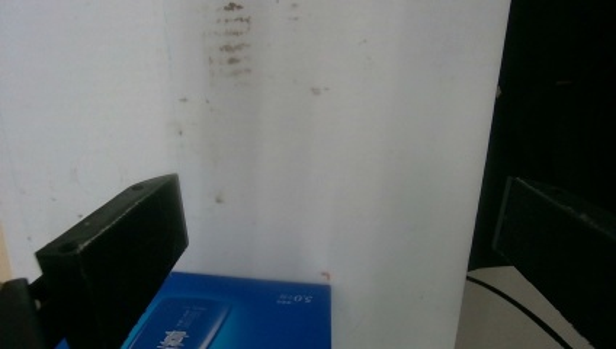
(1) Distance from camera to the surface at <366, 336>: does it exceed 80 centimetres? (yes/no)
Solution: no
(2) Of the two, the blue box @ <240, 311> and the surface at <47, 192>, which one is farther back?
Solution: the surface at <47, 192>
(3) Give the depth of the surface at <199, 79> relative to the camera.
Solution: approx. 29.5 centimetres
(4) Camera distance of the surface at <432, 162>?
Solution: approx. 29.8 centimetres
